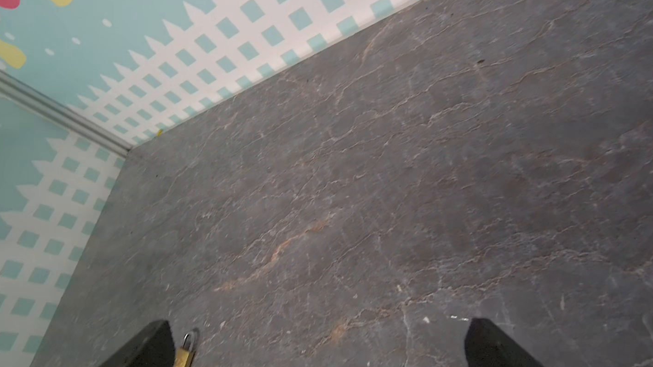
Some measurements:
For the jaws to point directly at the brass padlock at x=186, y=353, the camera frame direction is down.
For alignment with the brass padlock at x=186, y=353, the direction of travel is left.
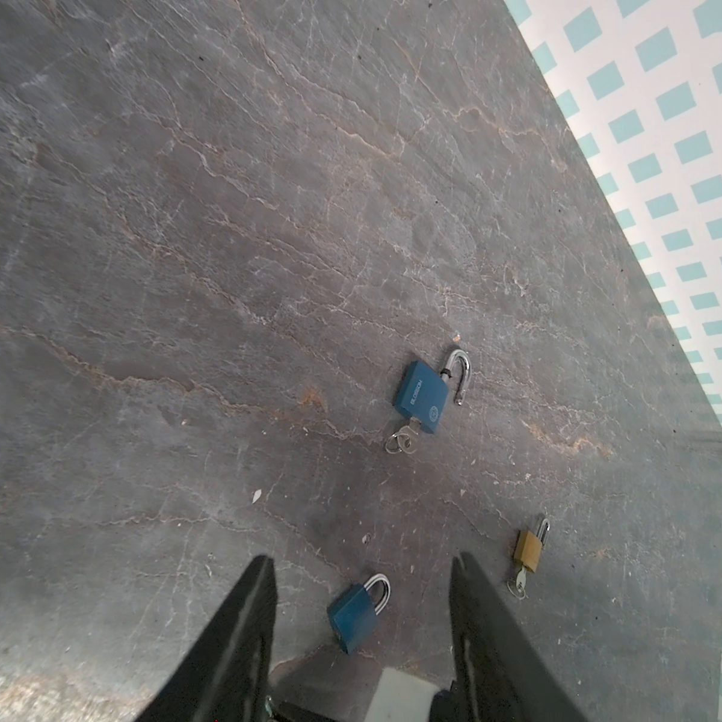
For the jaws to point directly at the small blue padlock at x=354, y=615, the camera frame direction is down.
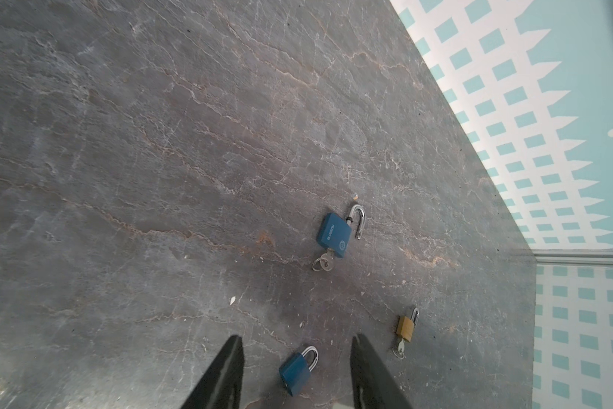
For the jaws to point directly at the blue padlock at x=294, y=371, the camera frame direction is down.
